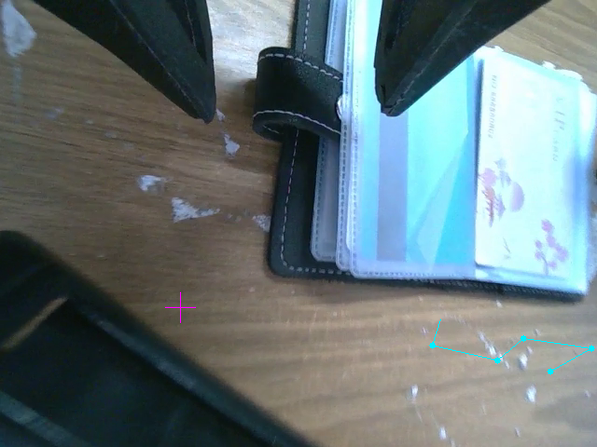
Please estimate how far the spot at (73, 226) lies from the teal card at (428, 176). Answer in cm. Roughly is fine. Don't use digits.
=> Eleven centimetres.
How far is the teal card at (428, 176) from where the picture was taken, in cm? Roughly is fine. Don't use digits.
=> Twelve centimetres.
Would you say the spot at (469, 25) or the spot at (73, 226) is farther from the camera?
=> The spot at (73, 226).
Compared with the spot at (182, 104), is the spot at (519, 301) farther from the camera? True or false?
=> True.
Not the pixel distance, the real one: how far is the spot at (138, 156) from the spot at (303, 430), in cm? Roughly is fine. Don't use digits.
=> Nine centimetres.
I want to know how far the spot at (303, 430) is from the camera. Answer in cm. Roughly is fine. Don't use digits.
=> Eleven centimetres.
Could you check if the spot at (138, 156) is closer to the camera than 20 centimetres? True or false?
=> True.
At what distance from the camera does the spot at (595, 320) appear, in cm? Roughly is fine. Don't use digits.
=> Eighteen centimetres.
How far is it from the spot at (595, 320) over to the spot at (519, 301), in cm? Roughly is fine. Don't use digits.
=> Six centimetres.
